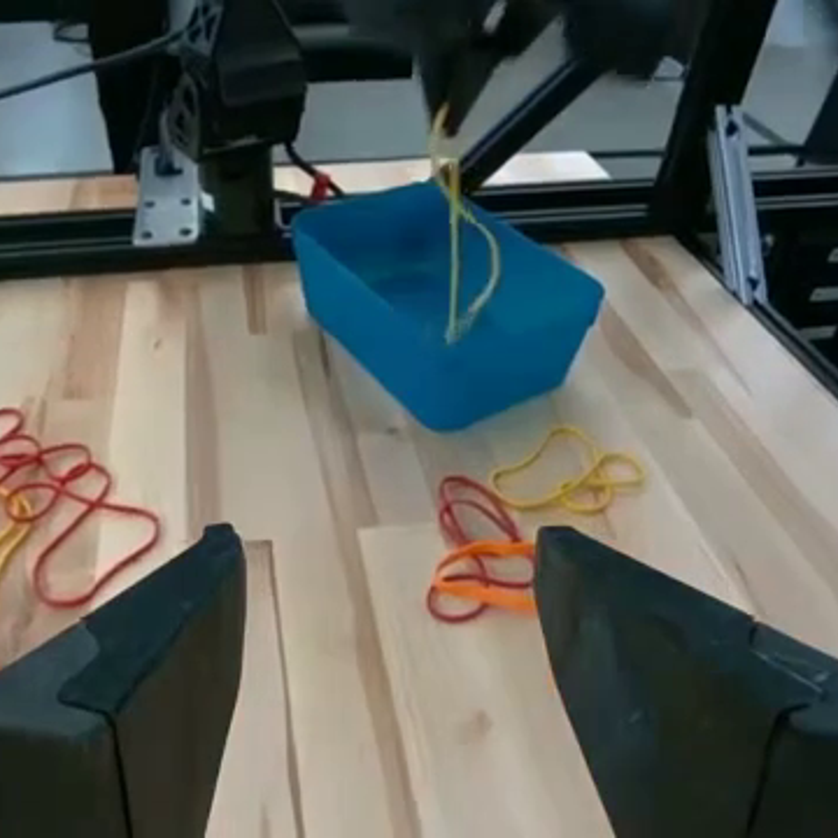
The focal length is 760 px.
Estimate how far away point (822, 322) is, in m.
0.700
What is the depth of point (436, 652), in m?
0.335
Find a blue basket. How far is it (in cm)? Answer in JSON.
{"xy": [373, 236], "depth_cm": 54.8}
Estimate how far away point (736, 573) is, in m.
0.368
